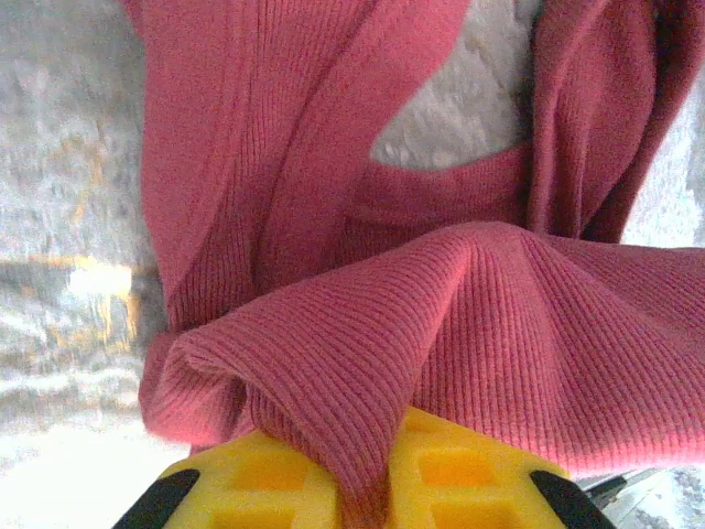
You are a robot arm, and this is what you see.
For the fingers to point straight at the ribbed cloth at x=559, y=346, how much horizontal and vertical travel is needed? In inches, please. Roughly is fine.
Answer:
Right by 2 in, up by 0 in
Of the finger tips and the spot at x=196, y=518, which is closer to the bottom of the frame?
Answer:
The spot at x=196, y=518
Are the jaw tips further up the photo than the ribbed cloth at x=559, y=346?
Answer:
No
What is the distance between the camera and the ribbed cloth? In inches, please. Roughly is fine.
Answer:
Roughly 4 in
